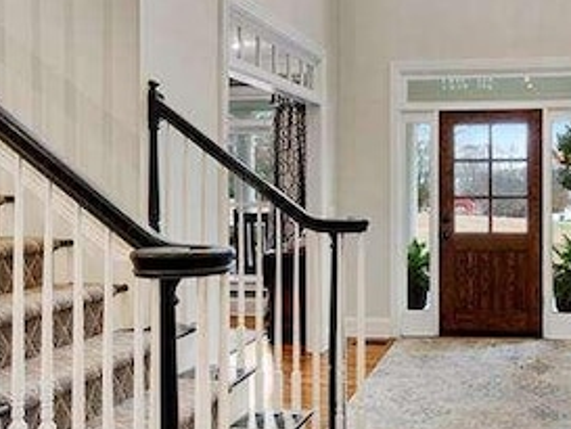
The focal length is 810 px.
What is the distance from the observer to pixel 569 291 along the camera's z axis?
6811 millimetres

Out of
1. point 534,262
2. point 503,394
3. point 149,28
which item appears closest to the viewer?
point 149,28

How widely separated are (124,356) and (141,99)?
107 cm

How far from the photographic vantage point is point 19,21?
3.56 m

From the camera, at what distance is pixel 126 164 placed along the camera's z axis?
346cm

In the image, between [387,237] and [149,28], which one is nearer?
[149,28]

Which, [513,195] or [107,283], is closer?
[107,283]

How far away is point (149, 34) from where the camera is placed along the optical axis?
3421 mm

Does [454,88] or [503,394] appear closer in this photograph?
[503,394]

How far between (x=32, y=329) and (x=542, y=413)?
3.00m

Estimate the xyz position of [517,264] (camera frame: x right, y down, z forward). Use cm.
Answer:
(202, 44, 691)

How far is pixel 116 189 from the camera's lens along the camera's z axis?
137 inches

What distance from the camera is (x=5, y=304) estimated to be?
2944 mm

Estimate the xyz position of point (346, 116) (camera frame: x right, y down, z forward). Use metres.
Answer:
(0.54, -0.87, 7.06)

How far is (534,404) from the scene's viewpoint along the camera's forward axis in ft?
15.7

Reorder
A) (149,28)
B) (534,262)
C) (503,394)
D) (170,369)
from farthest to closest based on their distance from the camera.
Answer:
(534,262), (503,394), (149,28), (170,369)

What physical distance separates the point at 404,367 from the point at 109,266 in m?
4.19

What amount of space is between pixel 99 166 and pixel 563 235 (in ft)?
15.2

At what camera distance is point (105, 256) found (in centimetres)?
196

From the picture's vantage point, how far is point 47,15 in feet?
11.6

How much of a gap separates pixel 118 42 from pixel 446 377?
3.32 m

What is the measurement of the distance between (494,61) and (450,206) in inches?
51.5

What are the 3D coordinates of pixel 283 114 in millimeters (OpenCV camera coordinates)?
(-9, -920, 7359)
